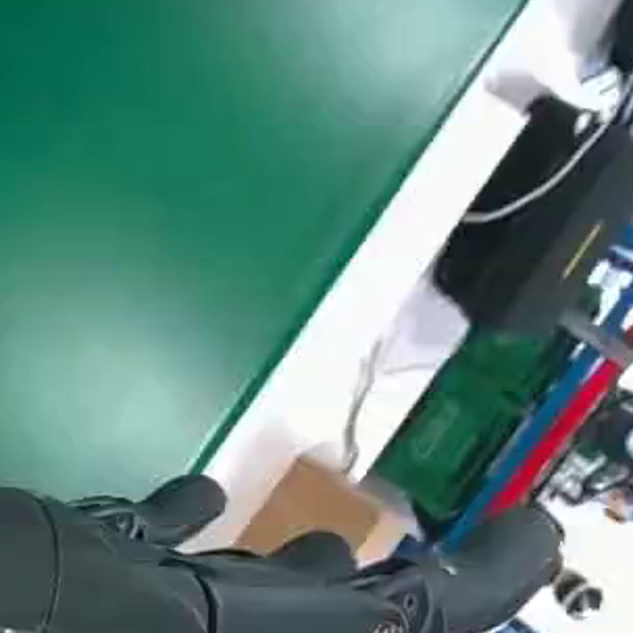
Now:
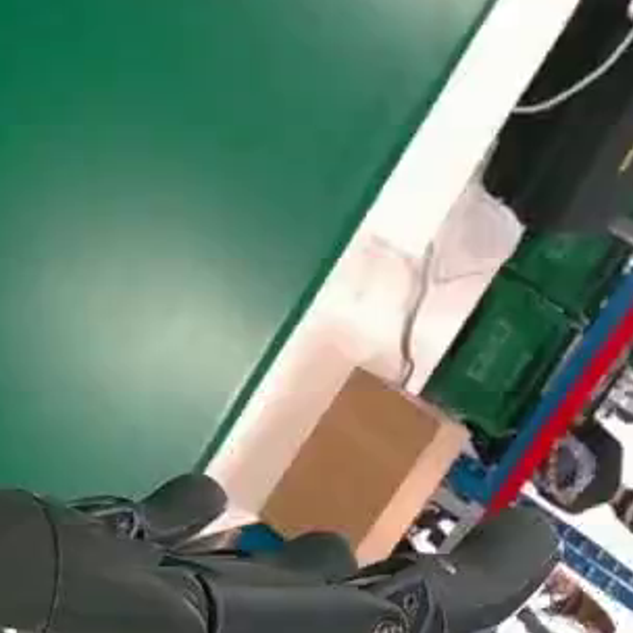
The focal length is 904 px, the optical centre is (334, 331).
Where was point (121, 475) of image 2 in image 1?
hidden
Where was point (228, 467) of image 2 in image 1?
hidden
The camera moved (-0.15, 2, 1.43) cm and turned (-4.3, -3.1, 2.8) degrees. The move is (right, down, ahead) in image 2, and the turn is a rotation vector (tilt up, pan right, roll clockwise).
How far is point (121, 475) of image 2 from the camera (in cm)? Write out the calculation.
In image 1: hidden, so can't triangulate
Depth ≈ 68.9 cm
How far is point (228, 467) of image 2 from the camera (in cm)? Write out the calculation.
In image 1: hidden, so can't triangulate
Depth ≈ 86.3 cm
